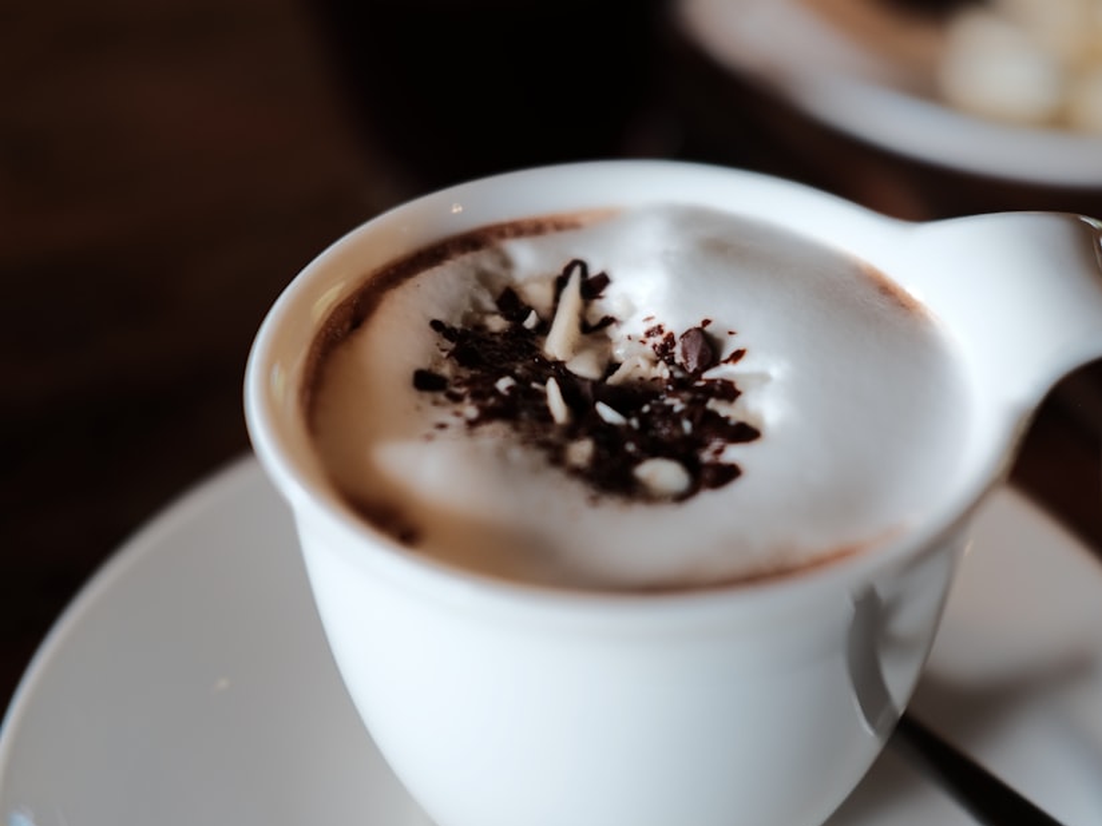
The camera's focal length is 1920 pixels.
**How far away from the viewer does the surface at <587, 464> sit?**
21.6 centimeters

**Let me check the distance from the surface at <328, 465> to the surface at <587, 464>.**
2.9 centimeters

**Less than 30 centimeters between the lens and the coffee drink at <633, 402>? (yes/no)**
Yes

